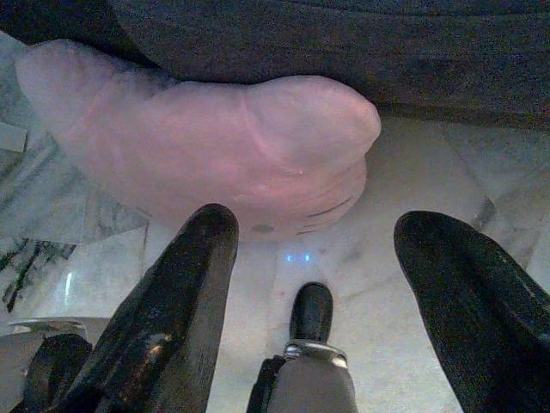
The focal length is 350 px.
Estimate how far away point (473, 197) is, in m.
0.610
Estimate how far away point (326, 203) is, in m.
0.452
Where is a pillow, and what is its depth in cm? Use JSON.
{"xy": [273, 150], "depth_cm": 35.2}
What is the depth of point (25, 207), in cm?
74.9
